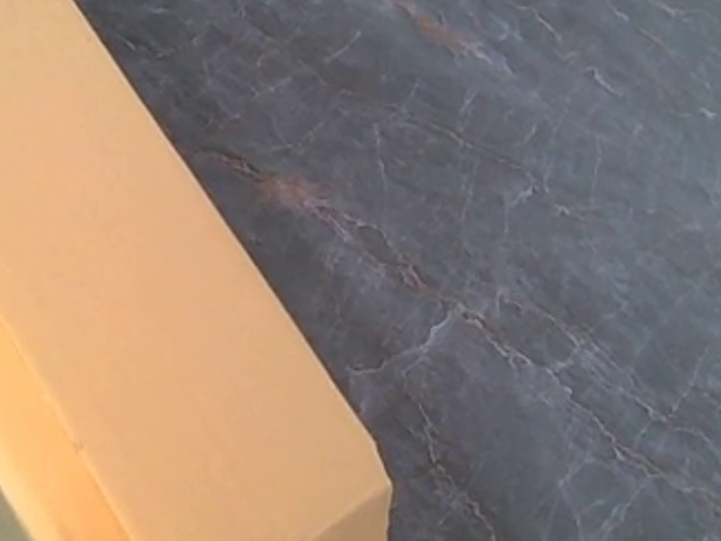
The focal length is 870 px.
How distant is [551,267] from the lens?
0.28 meters

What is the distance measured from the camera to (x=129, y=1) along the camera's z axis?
11.37 inches

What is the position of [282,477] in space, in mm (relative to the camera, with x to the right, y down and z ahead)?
(-9, 24, 98)

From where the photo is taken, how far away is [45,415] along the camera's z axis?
95mm

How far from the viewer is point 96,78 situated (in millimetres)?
116

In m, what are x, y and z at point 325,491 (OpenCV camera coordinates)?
(-0.004, 0.026, 0.100)

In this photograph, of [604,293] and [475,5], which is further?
[475,5]

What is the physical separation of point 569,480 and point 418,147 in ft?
0.38

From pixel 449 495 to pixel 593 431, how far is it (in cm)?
5.1

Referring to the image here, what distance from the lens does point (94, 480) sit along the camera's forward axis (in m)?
0.09

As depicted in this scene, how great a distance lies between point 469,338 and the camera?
0.845 feet

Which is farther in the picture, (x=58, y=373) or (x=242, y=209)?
(x=242, y=209)

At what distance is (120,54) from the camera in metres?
0.28

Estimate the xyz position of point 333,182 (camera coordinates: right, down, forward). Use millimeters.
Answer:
(-9, -27, 273)

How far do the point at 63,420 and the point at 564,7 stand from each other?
0.31 meters

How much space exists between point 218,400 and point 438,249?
0.18m

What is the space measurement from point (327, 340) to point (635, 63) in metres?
0.19

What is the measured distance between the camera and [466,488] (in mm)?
231

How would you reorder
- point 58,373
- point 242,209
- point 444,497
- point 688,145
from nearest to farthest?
point 58,373, point 444,497, point 242,209, point 688,145

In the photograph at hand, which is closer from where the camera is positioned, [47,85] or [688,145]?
[47,85]

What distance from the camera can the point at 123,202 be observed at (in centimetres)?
10.8

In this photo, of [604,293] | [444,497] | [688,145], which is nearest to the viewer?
[444,497]
